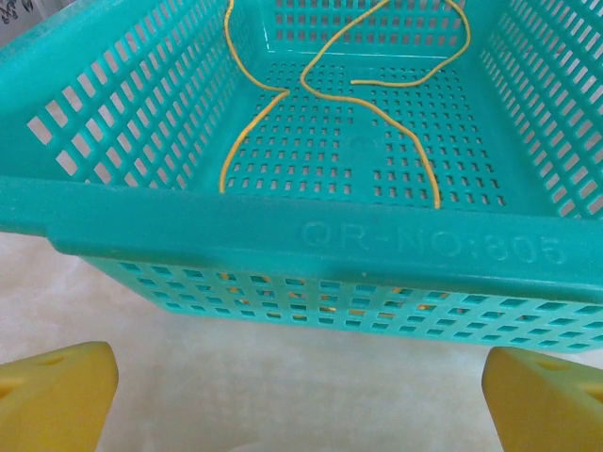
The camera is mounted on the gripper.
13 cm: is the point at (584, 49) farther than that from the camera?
yes
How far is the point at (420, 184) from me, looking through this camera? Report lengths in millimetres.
225
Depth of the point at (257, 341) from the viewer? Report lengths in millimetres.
165
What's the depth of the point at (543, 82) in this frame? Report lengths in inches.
8.8
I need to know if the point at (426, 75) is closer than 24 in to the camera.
yes
